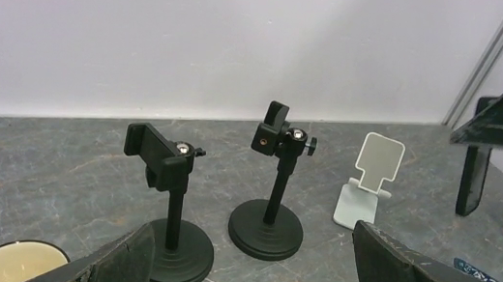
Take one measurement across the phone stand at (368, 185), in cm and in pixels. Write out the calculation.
Actual size ≈ 15.8 cm
Edges: (349, 228), (390, 139)
Size in pixels = √((390 − 349)² + (228 − 139)²) = 98 px
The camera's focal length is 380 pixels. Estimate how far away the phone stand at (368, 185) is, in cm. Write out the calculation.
Depth = focal length × actual size / size in pixels = 380 × 15.8 / 98 = 61.3 cm
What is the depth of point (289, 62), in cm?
78.4
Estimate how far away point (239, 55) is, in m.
0.741
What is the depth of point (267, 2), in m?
0.691
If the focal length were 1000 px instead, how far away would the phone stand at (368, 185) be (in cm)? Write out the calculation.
Depth = focal length × actual size / size in pixels = 1000 × 15.8 / 98 = 161.2 cm
